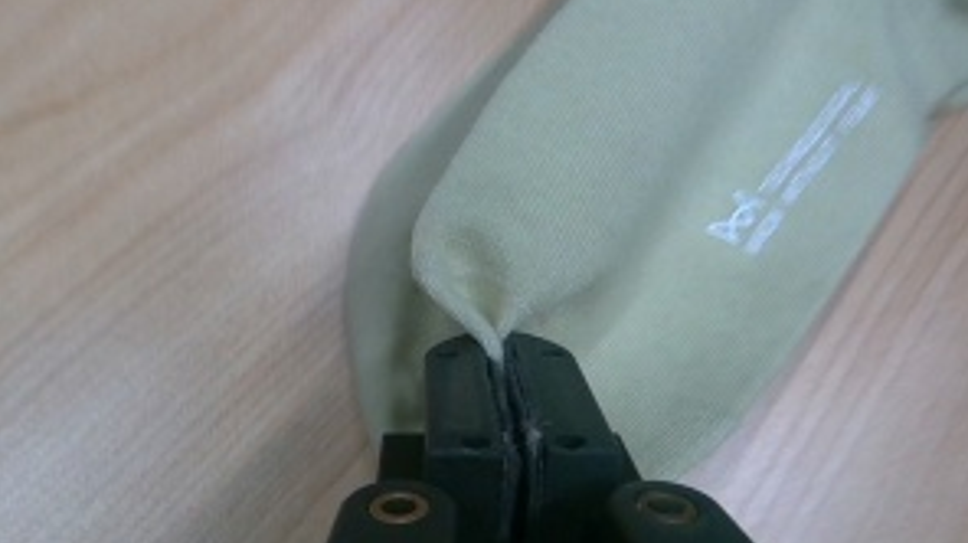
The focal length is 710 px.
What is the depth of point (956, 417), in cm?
14.4
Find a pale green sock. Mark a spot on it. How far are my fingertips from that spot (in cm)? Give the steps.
Where the fingertips would meet: at (489, 414), depth ~ 11.2 cm
Pale green sock: at (672, 175), depth ~ 13.6 cm
Ahead = object depth - fingertip depth = 13.6 - 11.2 = 2.4 cm
Right of the fingertips ~ 3.7 cm
Down from the fingertips ~ -4.4 cm
Total distance = sqrt(ahead**2 + right**2 + down**2) = sqrt(2.4**2 + 3.7**2 + (-4.4)**2) = 6.2 cm
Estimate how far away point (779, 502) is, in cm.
13.6
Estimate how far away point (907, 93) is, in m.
0.161
